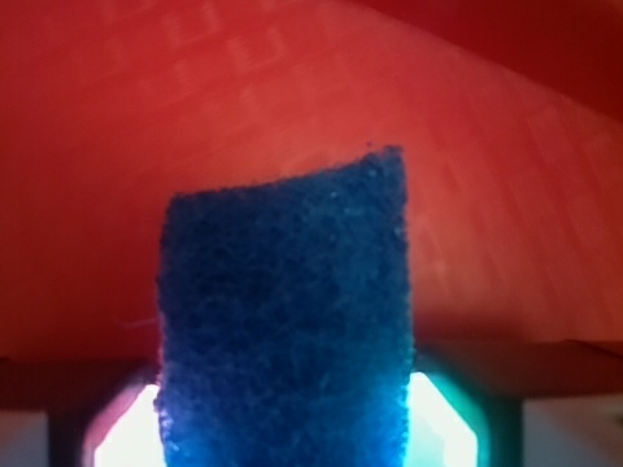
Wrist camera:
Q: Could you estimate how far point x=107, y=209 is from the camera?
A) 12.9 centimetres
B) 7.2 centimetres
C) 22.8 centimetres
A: B
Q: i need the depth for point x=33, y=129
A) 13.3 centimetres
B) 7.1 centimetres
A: B
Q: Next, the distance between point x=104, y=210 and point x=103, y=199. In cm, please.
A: 0.2 centimetres
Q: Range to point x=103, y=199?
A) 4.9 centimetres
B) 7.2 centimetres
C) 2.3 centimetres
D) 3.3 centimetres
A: B
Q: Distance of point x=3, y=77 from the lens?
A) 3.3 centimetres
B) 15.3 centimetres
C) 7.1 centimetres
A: C
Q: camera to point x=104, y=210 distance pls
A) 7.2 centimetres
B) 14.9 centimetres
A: A
